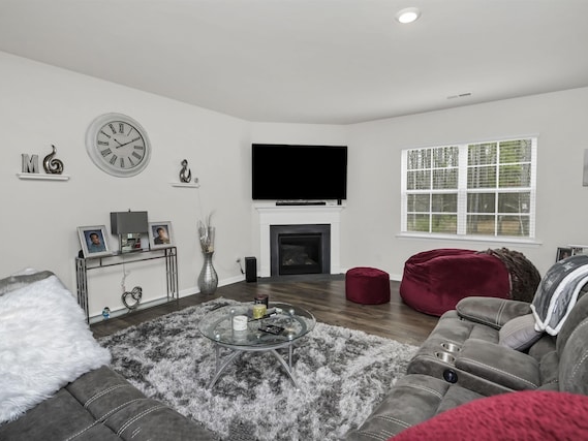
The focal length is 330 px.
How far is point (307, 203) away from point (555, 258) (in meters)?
3.45

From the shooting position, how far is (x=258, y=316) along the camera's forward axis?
2.50m

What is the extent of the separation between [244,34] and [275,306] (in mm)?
2232

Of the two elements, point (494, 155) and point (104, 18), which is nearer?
point (104, 18)

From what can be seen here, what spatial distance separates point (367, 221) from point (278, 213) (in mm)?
1493

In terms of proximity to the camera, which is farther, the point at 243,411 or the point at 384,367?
the point at 384,367

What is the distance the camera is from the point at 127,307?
374cm

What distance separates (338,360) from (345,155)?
12.2ft

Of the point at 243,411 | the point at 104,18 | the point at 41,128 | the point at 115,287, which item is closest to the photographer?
the point at 243,411

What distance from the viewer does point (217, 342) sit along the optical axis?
212cm

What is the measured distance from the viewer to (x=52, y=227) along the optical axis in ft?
10.6

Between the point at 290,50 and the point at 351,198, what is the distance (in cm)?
317

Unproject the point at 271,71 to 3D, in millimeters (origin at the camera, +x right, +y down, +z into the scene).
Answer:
(-233, -1512, 3348)

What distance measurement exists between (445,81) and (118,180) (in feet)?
12.5

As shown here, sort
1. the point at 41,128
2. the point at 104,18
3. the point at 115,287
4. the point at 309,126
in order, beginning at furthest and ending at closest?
1. the point at 309,126
2. the point at 115,287
3. the point at 41,128
4. the point at 104,18

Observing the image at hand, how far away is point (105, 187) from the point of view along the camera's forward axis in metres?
3.63

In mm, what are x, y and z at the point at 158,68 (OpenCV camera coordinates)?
(-1341, -1502, 3249)

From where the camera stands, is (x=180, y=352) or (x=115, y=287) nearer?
(x=180, y=352)

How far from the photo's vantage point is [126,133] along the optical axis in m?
3.78

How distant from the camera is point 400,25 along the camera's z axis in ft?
8.16

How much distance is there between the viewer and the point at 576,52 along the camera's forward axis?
2.97 m

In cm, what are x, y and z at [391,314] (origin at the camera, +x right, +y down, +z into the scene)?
(107, 104, 364)

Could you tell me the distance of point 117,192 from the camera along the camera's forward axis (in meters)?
3.74
